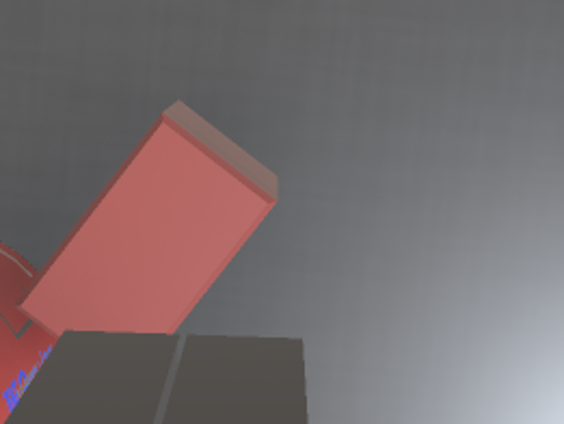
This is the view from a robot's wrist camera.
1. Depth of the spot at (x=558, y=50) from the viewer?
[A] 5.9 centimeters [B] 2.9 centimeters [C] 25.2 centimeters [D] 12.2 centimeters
[C] 25.2 centimeters
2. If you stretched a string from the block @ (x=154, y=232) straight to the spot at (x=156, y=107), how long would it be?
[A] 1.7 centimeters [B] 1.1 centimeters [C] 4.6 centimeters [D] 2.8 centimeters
[C] 4.6 centimeters
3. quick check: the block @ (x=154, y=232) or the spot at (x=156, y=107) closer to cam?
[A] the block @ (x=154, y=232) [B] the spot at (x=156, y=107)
[A] the block @ (x=154, y=232)
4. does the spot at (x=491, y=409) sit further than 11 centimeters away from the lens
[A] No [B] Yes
[B] Yes
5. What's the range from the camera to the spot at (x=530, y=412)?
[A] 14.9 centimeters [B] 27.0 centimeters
[B] 27.0 centimeters
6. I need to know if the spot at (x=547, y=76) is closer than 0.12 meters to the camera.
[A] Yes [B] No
[B] No
